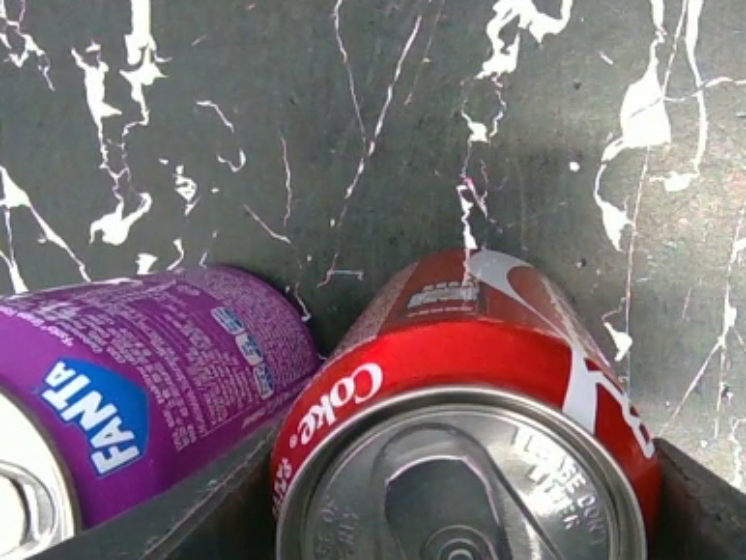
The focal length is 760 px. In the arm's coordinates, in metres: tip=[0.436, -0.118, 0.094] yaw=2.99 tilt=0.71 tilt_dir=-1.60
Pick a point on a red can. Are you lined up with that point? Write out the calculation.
Red can: at (464, 468)
Spot straight below the gripper: (465, 453)
Offset right in the image ≈ 0.005 m
Offset up in the image ≈ 0.010 m
Image right, in the arm's axes = (cos(yaw), sin(yaw)) = (cos(2.99), sin(2.99)) = (-0.989, 0.151)
Image up, in the arm's axes = (-sin(yaw), cos(yaw)) = (-0.151, -0.989)
Move = offset right × image right + offset up × image up = 0.005 × (-0.989, 0.151) + 0.010 × (-0.151, -0.989) = (-0.006, -0.009) m
New position = tip + move = (0.436, -0.118) + (-0.006, -0.009) = (0.430, -0.127) m
Distance to move = √((-0.006)² + (-0.009)²) = 0.011 m
Lined up (within 0.02 m)? 0.011 < 0.02, so yes
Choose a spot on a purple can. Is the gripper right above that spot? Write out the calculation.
Purple can: at (49, 410)
Spot straight below the gripper: (465, 453)
Offset right in the image ≈ -0.062 m
Offset up in the image ≈ 0.015 m
Image right, in the arm's axes = (cos(yaw), sin(yaw)) = (cos(2.99), sin(2.99)) = (-0.989, 0.151)
Image up, in the arm's axes = (-sin(yaw), cos(yaw)) = (-0.151, -0.989)
Move = offset right × image right + offset up × image up = -0.062 × (-0.989, 0.151) + 0.015 × (-0.151, -0.989) = (0.059, -0.024) m
New position = tip + move = (0.436, -0.118) + (0.059, -0.024) = (0.495, -0.142) m
Distance to move = √(0.059² + (-0.024)²) = 0.064 m
Lined up (within 0.02 m)? 0.064 ≥ 0.02, so no
